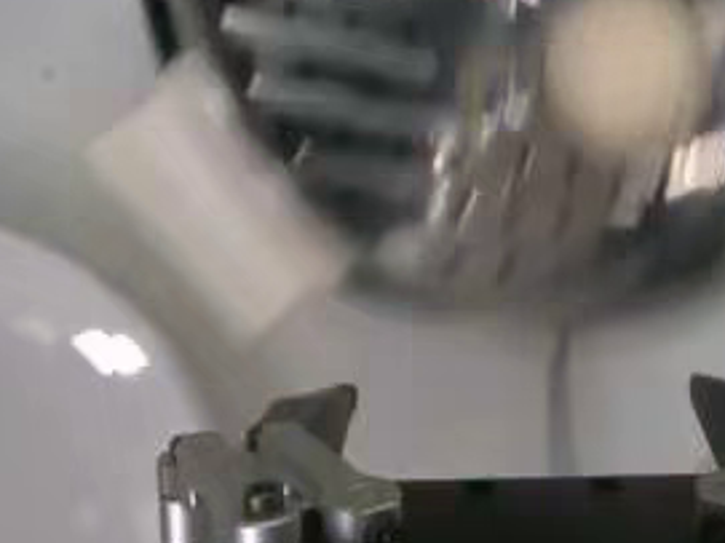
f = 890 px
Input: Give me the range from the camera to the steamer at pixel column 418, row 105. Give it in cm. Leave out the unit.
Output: 35.6
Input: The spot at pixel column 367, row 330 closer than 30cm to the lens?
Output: no
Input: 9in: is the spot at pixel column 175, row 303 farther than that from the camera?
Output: yes
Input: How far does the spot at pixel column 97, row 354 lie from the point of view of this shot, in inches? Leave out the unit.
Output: 18.2
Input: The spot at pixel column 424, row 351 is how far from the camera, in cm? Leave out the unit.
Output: 51.8
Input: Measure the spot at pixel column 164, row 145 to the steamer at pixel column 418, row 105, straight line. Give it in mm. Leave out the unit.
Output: 109
